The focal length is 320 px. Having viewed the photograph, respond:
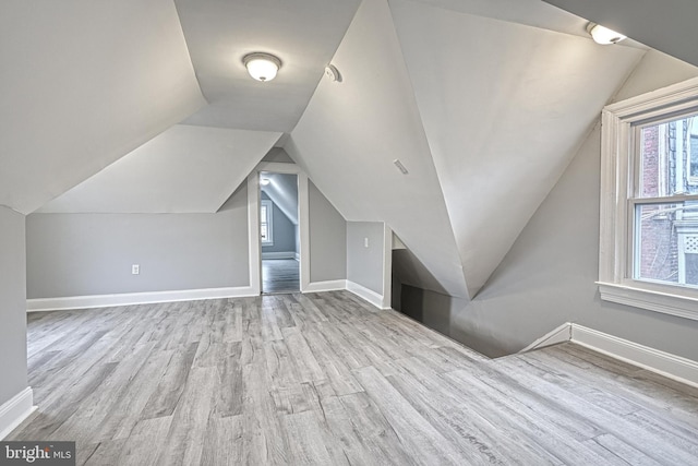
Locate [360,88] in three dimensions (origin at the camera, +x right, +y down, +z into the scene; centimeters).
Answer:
(8, -103, 231)

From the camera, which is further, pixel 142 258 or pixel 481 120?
pixel 142 258

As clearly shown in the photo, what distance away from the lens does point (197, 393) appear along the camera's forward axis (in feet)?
6.89

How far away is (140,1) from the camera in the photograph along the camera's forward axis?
4.81 feet

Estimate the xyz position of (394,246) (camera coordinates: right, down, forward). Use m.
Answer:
(0.56, 0.16, 4.00)

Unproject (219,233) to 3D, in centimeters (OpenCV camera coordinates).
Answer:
(-187, 0, 466)

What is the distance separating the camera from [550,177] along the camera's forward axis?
2.72 meters

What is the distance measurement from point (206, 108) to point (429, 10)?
2.30 meters

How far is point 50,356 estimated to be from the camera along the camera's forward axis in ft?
8.87

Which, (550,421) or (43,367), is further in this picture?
(43,367)

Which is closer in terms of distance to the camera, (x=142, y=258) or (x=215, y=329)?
(x=215, y=329)

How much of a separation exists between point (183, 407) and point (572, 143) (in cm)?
331

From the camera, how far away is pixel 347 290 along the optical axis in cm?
505

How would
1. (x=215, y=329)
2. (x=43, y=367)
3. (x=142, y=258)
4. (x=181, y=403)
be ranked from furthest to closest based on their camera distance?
(x=142, y=258) > (x=215, y=329) > (x=43, y=367) > (x=181, y=403)

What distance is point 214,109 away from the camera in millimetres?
3105

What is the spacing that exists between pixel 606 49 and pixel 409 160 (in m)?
1.39

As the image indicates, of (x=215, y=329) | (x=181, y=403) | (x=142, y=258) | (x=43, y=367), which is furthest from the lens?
(x=142, y=258)

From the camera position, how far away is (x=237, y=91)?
2.73 meters

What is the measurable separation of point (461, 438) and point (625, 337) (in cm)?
165

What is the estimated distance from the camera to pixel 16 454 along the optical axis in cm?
157

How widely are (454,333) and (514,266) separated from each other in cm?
138

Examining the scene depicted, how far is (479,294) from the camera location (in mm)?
3748

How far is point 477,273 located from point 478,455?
7.14ft
